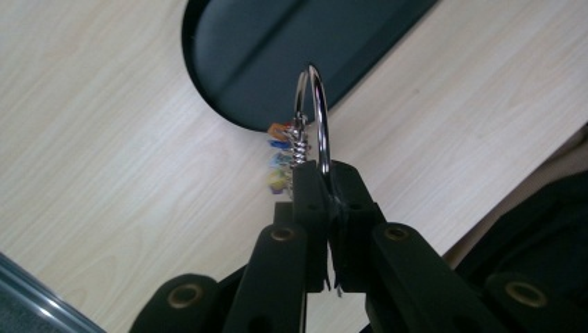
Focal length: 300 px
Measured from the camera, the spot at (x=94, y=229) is 302 mm away.
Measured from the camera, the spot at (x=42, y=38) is 271 mm away.
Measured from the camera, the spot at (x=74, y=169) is 291 mm away.
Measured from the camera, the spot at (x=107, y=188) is 296 mm away.
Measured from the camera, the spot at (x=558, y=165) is 367 mm away.
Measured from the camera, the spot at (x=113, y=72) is 279 mm away.
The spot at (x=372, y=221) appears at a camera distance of 80 mm.
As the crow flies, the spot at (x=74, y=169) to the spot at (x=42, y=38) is 122 mm.
